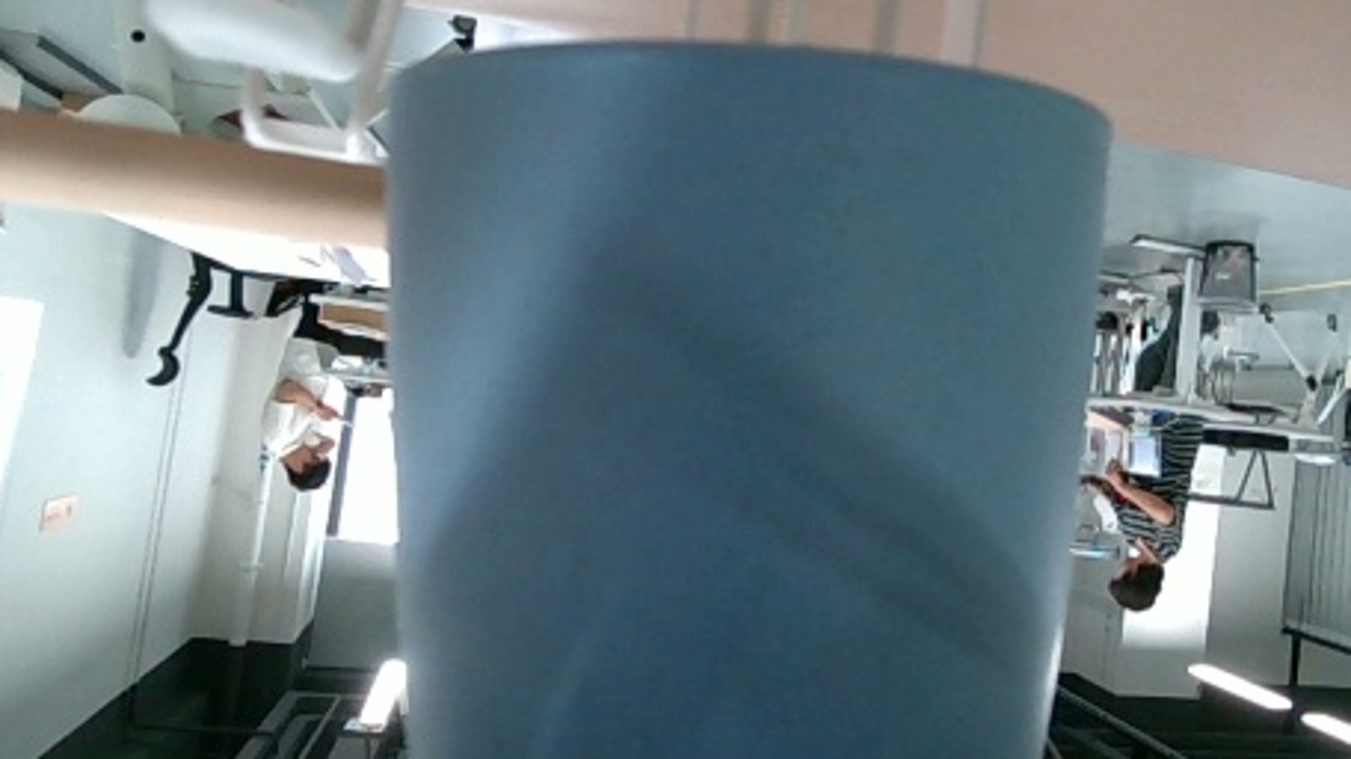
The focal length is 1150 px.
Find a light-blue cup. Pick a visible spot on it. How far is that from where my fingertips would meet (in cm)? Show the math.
Where the fingertips would meet: at (746, 753), depth ≈ 16.4 cm
Light-blue cup: at (745, 306), depth ≈ 8.8 cm
Forward = object depth - fingertip depth = 8.8 - 16.4 = -7.6 cm
Right of the fingertips ≈ 0.5 cm
Down from the fingertips ≈ -6.3 cm
Straight-line distance = √(forward² + right² + down²) = √((-7.6)² + 0.5² + (-6.3)²) = 9.9 cm
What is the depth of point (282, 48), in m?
0.134
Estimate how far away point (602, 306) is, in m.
0.089
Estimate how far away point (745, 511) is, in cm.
9.2
